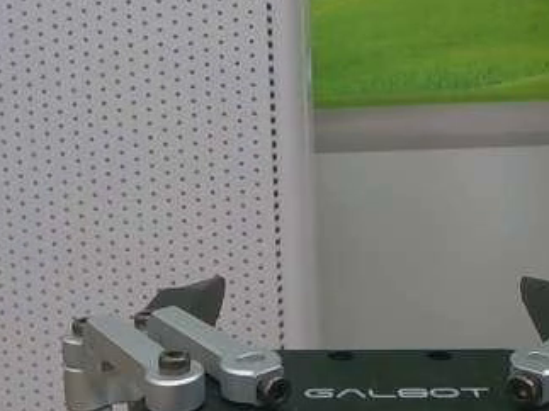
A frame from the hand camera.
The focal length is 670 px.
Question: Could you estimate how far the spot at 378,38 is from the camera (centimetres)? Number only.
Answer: 119.9

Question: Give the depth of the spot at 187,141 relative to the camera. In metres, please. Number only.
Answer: 0.752

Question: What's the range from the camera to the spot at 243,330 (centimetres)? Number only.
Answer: 78.3

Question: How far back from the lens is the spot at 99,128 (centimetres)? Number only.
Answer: 76.2

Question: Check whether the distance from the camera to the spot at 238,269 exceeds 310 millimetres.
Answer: yes

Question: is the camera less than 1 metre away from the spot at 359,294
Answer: no

